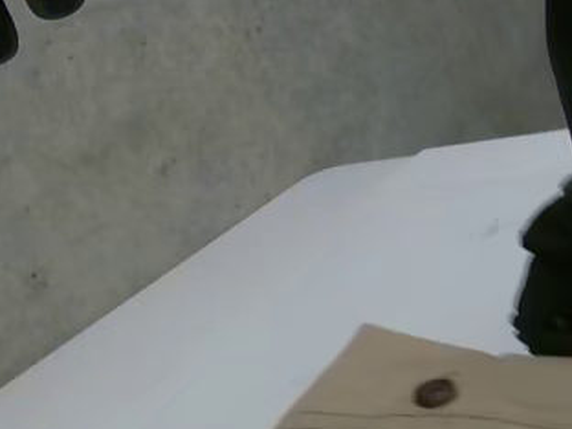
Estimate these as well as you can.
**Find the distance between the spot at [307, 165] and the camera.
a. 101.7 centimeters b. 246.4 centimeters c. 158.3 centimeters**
a. 101.7 centimeters

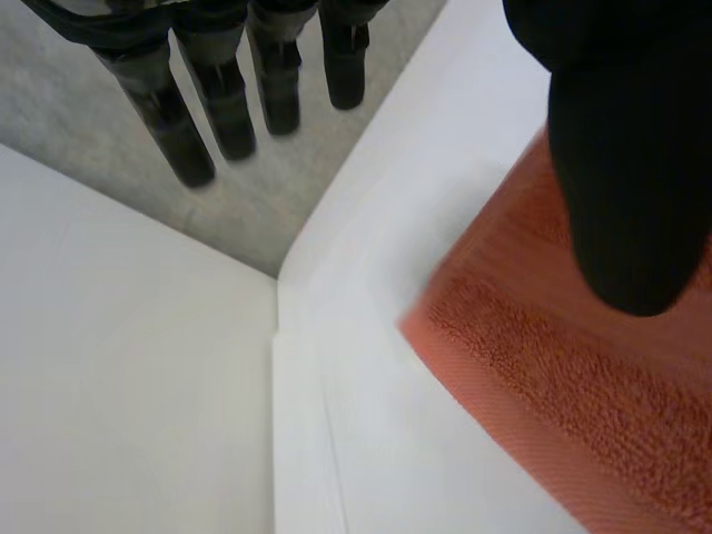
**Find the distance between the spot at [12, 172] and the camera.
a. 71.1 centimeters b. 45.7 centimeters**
b. 45.7 centimeters

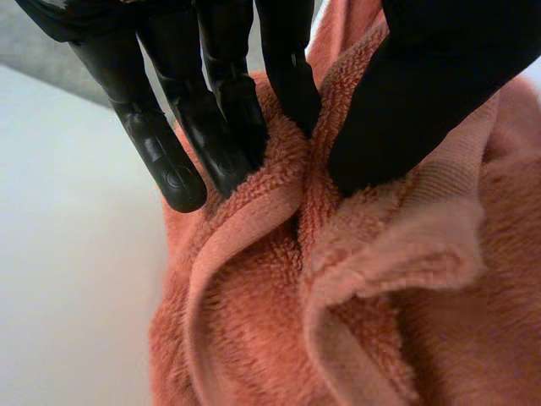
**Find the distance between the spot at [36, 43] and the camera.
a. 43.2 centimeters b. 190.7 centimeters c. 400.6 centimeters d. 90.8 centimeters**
a. 43.2 centimeters

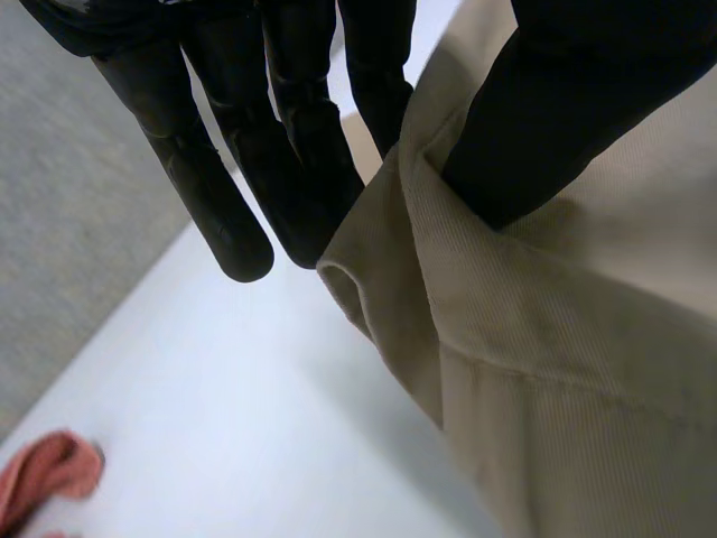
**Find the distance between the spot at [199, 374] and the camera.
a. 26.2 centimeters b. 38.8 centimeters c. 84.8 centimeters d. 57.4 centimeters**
b. 38.8 centimeters

